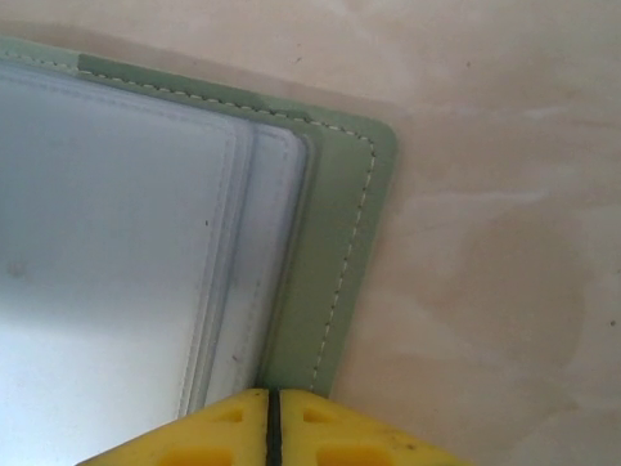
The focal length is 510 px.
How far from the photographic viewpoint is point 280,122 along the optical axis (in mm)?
85

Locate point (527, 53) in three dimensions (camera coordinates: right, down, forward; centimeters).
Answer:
(3.2, -2.6, 7.6)

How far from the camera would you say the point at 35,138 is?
8.3cm

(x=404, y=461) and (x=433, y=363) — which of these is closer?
(x=404, y=461)

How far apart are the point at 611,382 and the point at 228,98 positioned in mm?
77

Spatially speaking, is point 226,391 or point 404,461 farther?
point 226,391

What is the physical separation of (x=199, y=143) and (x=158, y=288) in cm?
2.5

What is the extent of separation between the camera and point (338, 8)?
8.0 centimetres

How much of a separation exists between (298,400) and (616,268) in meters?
0.053

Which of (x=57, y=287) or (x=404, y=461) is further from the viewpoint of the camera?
(x=57, y=287)

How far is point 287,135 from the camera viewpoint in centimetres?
7.9

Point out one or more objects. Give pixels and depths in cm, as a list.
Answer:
- green cover [340,245]: 8.7 cm

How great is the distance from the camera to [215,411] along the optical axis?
3.14 inches

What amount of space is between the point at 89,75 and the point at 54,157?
0.74 inches

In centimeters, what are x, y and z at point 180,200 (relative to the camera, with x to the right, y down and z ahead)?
(-2.1, -0.5, 8.1)

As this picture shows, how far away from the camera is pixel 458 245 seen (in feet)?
0.274

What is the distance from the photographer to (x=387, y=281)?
8.7 centimetres

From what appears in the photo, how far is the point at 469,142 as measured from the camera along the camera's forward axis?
8.0 centimetres
